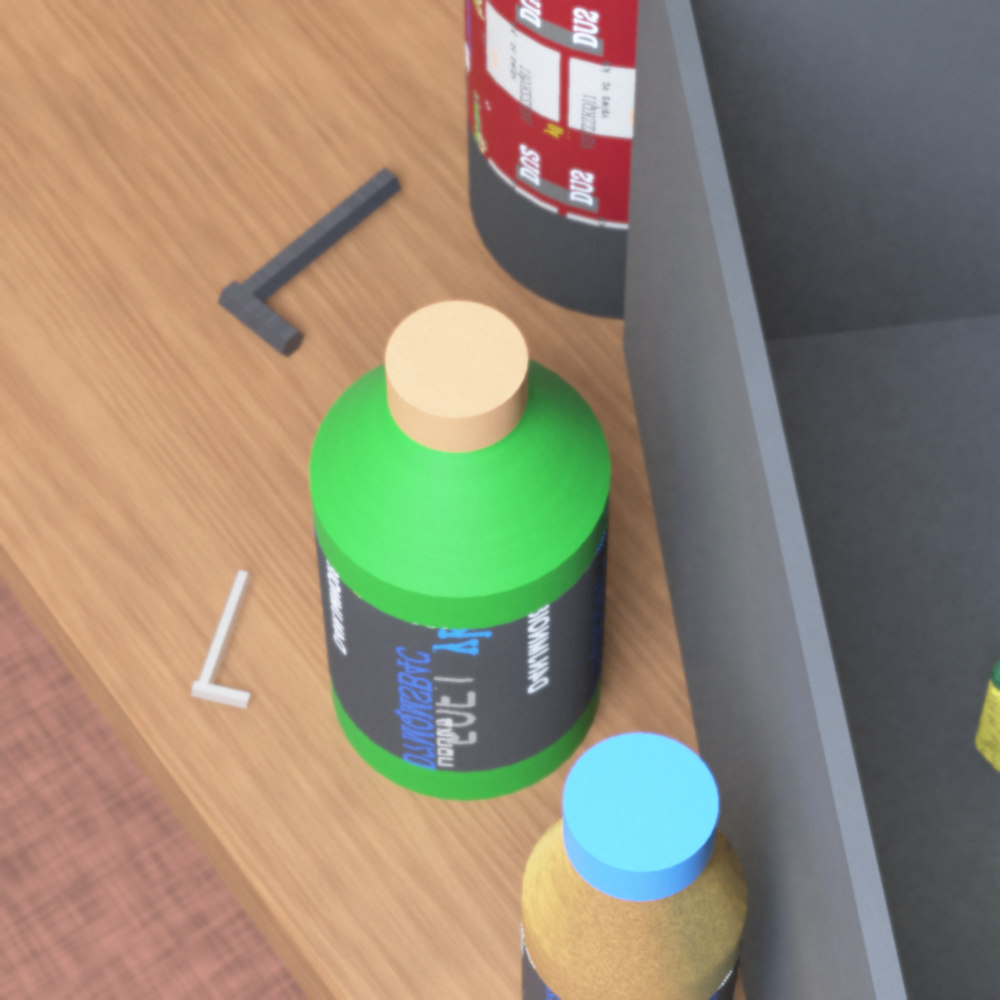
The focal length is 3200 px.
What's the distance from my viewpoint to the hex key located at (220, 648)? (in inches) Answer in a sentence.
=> The camera sees the hex key located at (220, 648) at a depth of 31.1 in.
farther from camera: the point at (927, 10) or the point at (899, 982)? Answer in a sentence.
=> Of the point at (927, 10) and the point at (899, 982), the one farther from the camera is the point at (927, 10).
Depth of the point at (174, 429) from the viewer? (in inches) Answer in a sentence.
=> The point at (174, 429) sits 32.6 in from the camera.
